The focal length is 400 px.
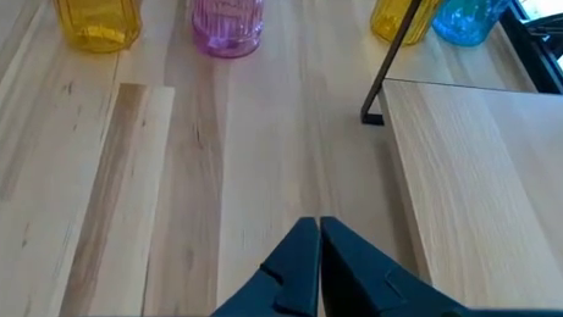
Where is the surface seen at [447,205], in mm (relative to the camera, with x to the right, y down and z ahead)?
(107, 31, 255)

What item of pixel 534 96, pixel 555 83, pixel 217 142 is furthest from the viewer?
pixel 555 83

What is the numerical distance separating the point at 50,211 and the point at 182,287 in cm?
10.0

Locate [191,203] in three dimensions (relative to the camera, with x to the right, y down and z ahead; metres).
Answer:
(-0.063, 0.031, 0.276)

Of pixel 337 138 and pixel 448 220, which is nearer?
pixel 448 220

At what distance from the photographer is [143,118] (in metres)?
0.310

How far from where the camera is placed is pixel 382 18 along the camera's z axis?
410 mm

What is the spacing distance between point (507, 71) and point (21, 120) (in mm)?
458

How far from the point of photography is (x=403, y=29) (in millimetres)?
275

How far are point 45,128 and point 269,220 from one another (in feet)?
0.582

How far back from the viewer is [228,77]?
351 millimetres

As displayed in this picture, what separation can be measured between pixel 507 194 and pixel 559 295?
0.069 m

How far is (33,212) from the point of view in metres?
0.253

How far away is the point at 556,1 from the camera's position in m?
2.443

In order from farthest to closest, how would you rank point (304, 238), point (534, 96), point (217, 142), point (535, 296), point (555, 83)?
point (555, 83)
point (534, 96)
point (217, 142)
point (535, 296)
point (304, 238)

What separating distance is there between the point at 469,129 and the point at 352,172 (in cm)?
9.3

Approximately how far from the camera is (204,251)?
0.843 feet

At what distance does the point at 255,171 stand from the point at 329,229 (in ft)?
0.680

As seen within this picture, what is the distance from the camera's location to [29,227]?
0.247m

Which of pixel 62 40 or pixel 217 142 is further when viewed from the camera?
pixel 62 40

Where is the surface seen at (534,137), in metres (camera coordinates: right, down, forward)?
(0.196, -0.016, 0.305)

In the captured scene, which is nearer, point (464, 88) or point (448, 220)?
point (448, 220)

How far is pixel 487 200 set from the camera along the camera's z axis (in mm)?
263
